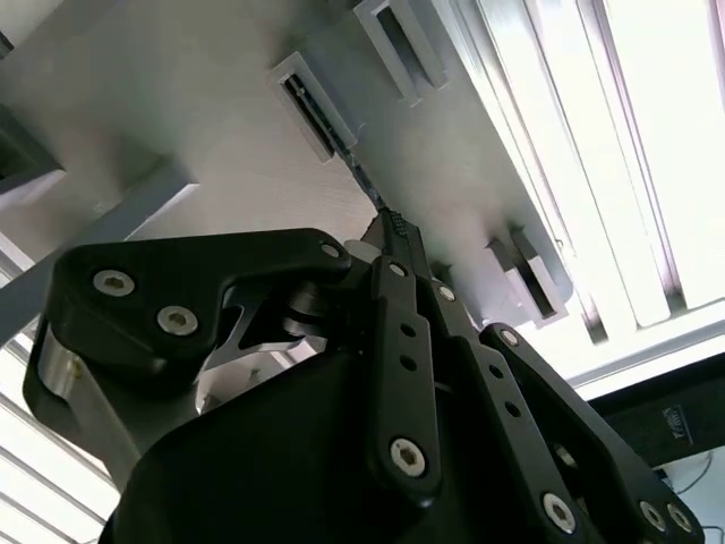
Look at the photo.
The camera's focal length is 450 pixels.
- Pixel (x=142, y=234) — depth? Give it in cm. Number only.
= 20.1
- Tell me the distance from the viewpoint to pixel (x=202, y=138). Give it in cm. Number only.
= 18.0
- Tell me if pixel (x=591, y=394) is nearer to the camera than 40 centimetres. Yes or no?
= Yes
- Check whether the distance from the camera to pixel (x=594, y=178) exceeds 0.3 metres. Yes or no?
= No
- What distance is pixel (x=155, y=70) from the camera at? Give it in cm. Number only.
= 16.8
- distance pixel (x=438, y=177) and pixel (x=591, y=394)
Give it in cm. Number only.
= 16.1
